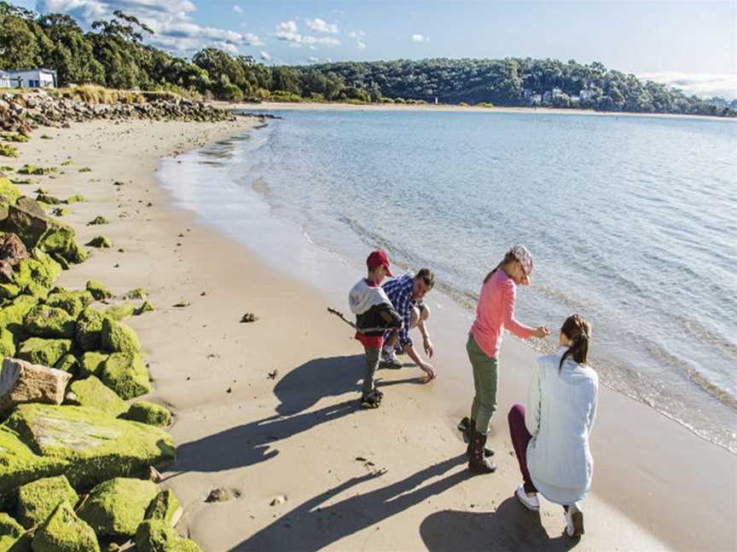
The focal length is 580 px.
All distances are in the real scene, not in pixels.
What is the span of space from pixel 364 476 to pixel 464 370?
2.92 m

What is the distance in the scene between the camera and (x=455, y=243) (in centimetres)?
1581

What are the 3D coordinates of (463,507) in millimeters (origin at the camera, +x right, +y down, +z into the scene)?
(849, 2068, 5141)

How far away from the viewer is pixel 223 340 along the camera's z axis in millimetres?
8250

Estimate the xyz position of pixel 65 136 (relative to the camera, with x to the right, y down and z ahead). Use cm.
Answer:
(-1670, -768, 3170)

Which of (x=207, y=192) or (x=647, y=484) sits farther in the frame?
(x=207, y=192)

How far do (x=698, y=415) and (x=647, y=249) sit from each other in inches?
364

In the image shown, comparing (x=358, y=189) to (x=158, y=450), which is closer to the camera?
(x=158, y=450)

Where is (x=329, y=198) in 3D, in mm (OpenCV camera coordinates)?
(-1482, -2980, 21984)

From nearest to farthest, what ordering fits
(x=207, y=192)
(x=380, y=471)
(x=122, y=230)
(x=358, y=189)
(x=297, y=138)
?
(x=380, y=471) < (x=122, y=230) < (x=207, y=192) < (x=358, y=189) < (x=297, y=138)

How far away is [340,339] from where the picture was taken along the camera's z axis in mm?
8664

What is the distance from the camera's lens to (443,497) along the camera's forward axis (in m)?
5.26

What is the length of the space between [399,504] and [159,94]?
72.9 meters

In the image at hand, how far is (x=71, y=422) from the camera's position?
4961 millimetres

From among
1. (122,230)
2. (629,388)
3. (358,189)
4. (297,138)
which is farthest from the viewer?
(297,138)

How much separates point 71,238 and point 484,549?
32.3 ft

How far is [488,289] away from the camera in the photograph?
17.5ft

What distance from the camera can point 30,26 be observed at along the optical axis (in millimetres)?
71188

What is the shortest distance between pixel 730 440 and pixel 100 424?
6862 millimetres

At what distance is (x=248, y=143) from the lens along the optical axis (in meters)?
41.7

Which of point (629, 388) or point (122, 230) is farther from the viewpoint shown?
point (122, 230)

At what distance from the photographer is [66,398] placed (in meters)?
5.66

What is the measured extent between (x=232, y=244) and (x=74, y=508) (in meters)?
9.49
